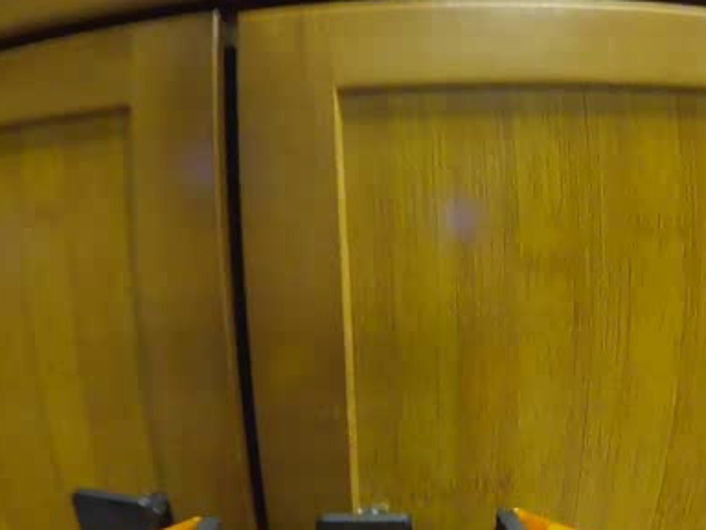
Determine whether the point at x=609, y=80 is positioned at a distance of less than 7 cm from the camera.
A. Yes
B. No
B. No
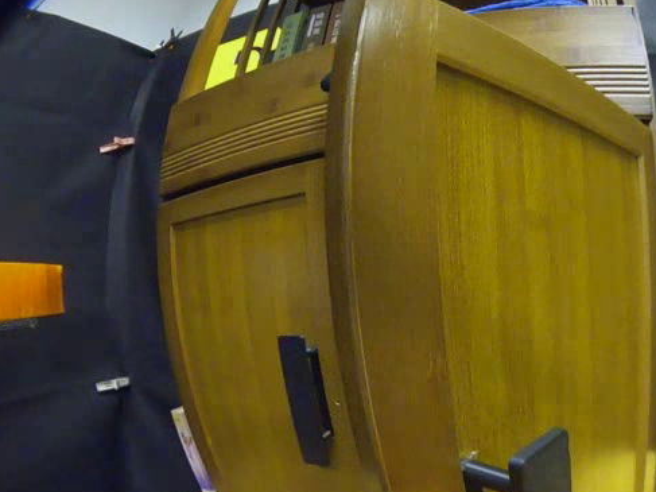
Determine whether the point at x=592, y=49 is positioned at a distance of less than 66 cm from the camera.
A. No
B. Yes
B. Yes
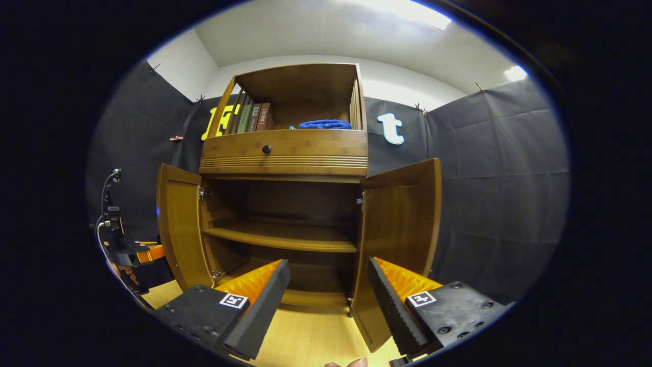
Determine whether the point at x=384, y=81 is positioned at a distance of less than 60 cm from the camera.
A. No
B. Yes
A. No
